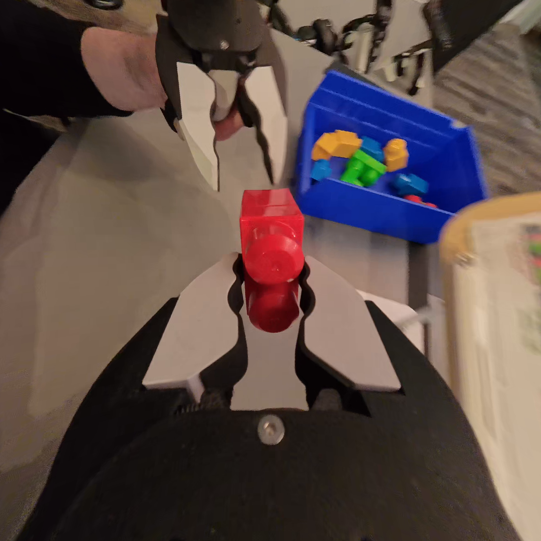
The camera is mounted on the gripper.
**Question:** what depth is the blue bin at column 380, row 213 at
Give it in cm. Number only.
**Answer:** 34.8

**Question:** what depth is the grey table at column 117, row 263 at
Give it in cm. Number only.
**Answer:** 28.6

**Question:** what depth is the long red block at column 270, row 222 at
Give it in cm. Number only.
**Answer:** 10.9

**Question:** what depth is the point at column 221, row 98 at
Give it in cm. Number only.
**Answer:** 20.5

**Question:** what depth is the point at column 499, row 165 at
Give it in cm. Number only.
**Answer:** 201.1

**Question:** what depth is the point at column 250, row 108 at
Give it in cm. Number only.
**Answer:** 19.4

